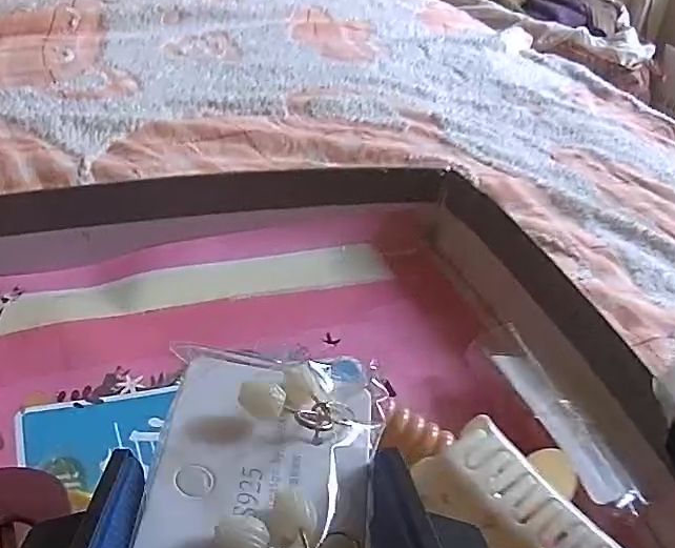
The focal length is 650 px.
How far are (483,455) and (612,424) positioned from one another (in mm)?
81

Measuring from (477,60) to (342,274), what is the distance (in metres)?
0.399

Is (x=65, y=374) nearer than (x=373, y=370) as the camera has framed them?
Yes

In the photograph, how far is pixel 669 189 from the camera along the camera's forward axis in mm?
434

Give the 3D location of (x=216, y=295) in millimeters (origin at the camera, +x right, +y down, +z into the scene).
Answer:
(-47, 8, 251)

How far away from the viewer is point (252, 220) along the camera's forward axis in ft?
0.889

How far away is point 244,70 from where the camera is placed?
46.7 centimetres

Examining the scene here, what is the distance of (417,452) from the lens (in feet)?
0.629

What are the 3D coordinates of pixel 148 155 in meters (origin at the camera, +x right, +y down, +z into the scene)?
(-0.101, -0.065, 0.337)

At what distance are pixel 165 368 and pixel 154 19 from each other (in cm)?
41.6

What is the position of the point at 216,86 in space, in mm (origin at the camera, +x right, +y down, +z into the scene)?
(-82, -132, 435)

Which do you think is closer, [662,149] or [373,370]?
[373,370]

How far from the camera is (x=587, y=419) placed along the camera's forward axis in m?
0.214

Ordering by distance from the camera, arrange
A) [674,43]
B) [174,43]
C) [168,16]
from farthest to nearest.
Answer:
[674,43], [168,16], [174,43]

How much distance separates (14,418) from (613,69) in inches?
52.48

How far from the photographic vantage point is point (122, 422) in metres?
0.192

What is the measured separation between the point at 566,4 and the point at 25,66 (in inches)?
50.52

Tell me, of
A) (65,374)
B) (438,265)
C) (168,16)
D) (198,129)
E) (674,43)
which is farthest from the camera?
(674,43)

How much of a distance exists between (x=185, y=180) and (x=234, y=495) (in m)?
0.170

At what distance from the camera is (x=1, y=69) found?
40.4 centimetres

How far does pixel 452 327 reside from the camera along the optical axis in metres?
0.266

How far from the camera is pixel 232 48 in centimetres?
50.1
